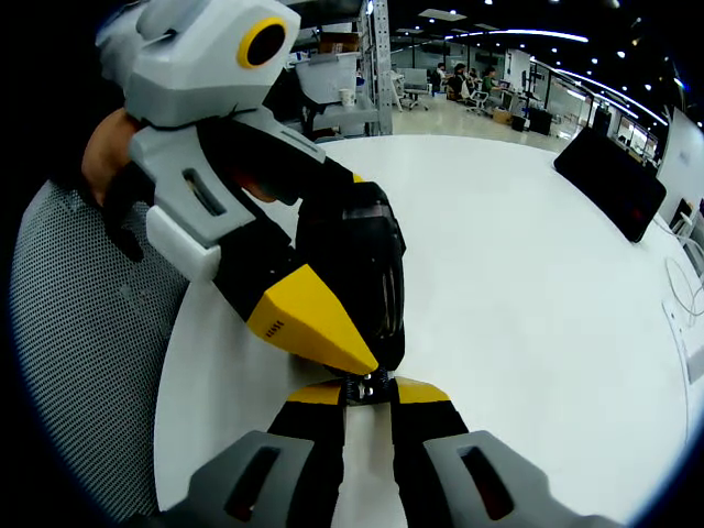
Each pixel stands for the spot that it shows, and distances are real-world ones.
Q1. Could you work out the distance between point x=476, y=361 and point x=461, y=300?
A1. 5 cm

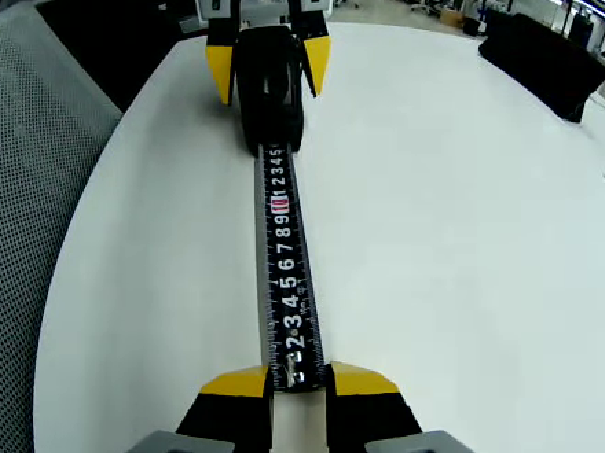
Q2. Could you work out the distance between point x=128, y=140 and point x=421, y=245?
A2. 27 cm

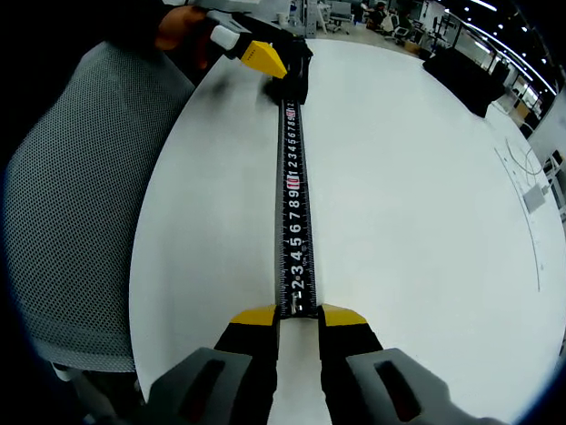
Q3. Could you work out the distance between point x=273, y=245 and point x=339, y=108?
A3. 19 cm

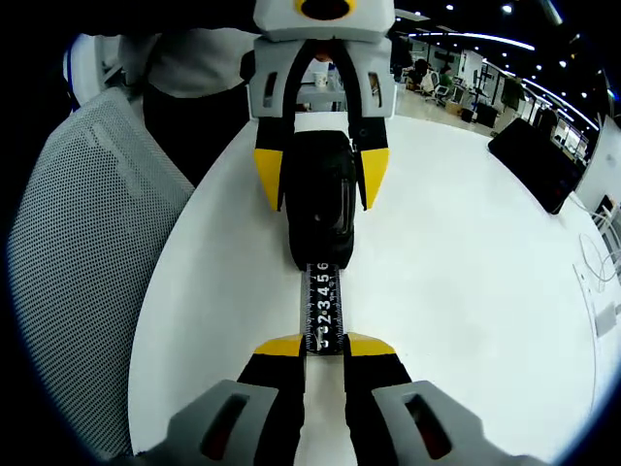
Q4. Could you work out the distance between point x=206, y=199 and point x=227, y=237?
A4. 8 cm

